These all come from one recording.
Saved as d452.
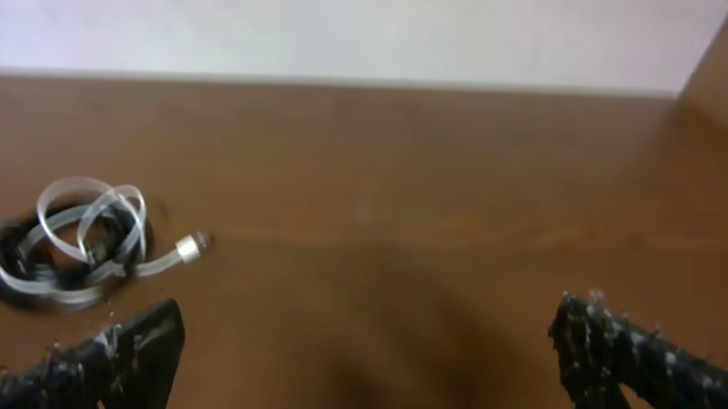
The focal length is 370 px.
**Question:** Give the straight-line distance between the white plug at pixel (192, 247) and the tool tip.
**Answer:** approx 0.248m

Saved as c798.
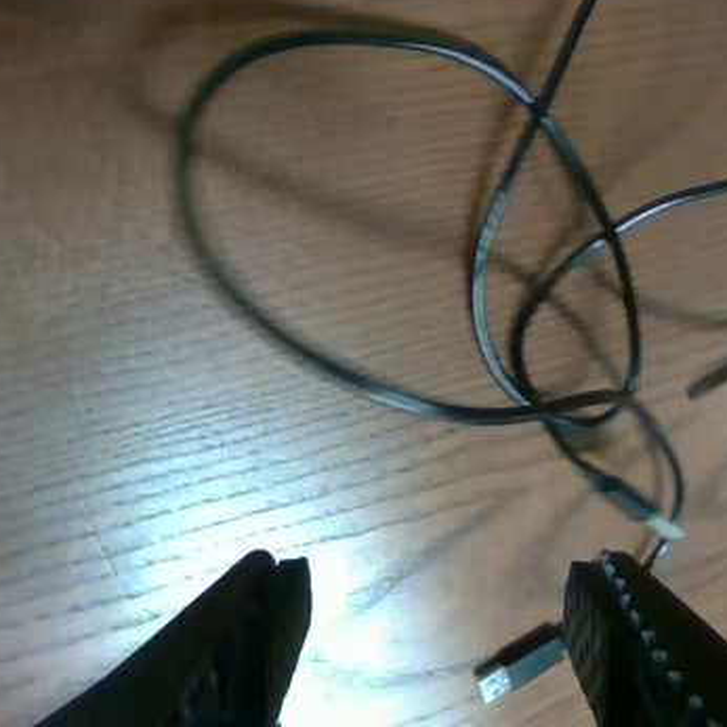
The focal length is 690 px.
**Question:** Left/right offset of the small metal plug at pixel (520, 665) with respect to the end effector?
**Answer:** My estimate is 0.034m right.

